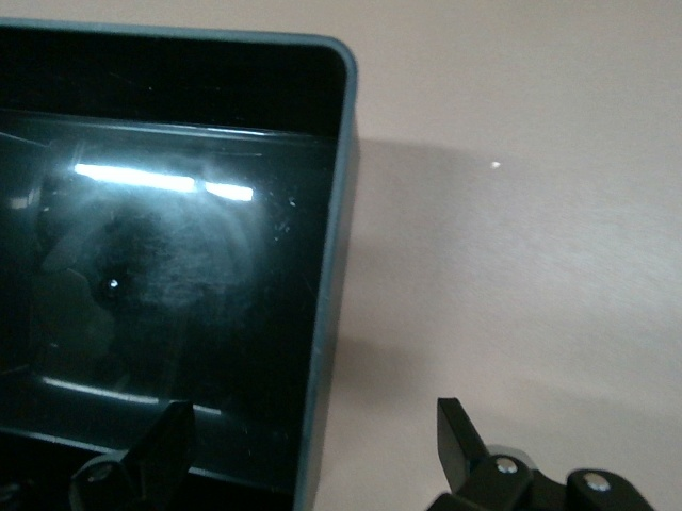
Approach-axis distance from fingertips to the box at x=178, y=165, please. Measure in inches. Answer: 4.4
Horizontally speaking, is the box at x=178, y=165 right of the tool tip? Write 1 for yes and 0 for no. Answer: 0
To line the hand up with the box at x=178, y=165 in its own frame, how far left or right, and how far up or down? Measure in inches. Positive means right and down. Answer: -3.7, -4.2
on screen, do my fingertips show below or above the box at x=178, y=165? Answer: below
